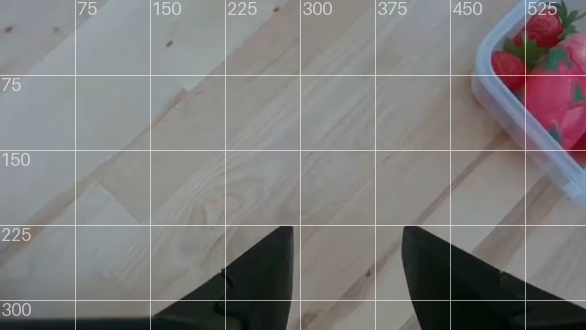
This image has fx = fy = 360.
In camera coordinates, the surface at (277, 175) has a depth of 11 inches.
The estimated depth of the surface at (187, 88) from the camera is 11 inches.
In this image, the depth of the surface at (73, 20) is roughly 11 inches.
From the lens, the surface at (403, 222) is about 10 inches away.
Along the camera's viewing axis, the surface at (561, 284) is 10 inches out.
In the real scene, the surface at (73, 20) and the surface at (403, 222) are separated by 11 inches, point to point.
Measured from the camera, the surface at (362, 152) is 11 inches away.
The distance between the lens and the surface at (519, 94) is 10 inches.
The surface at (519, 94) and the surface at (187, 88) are 9 inches apart.
